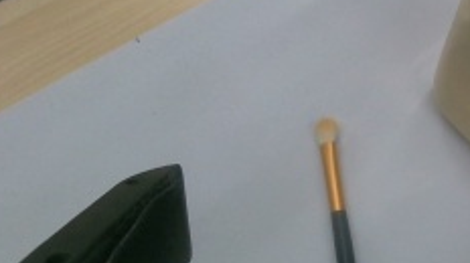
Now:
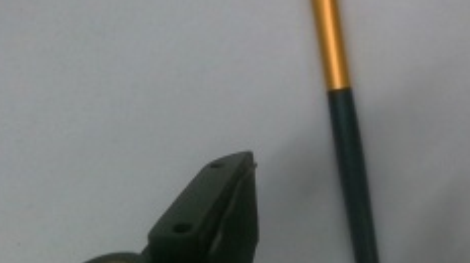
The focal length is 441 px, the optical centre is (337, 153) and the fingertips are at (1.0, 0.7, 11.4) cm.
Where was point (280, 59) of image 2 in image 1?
[302, 194]
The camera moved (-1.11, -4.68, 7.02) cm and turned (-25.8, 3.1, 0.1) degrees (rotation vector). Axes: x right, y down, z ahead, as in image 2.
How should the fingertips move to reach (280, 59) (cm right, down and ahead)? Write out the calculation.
In image 1: (302, 194)
Lens distortion: small
Corrected for the turn = (302, 194) rotated by (25.8, -3.1, -0.1) degrees = (274, -12)
Parallax in y = -12 − 59 = -71 px
Pixels from centre = -12 − 153 = -165 px
Depth = (focal length × move down − pixels from centre × move ahead) ÷ parallax = (441 × (-4.68) − (-165) × 7.02) ÷ (-71) = (-2063.88 − (-1158.3)) ÷ (-71) = -905.58 ÷ (-71) = 12.8 cm
Right of the camera = (x − centre x) × depth ÷ focal length = (280 − 337) × 12.8 ÷ 441 = -1.7 cm
Down from the camera = (y − centre y) × depth ÷ focal length = (59 − 153) × 12.8 ÷ 441 = -2.7 cm
Offset = (right, down, depth) − fingertips = (-1.7, -2.7, 12.8) − (1.0, 0.7, 11.4) = (-2.7, -3.4, 1.4) cm
If I closed now, would that point be between the fingertips? no
